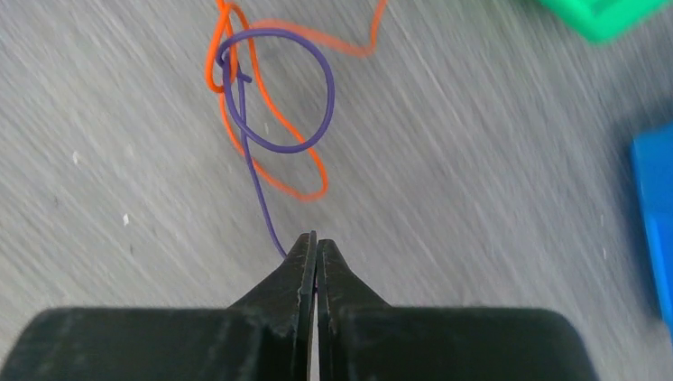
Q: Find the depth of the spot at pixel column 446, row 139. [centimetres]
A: 20.3 cm.
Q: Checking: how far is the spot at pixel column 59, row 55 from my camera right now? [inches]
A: Looks like 6.3 in.
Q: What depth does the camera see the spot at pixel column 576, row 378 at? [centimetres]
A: Estimated at 3.1 cm.
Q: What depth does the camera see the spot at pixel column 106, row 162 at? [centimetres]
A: Roughly 17.2 cm.
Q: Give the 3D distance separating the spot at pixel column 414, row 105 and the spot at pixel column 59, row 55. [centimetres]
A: It comes to 16.0 cm.
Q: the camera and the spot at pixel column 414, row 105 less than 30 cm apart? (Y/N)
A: Y
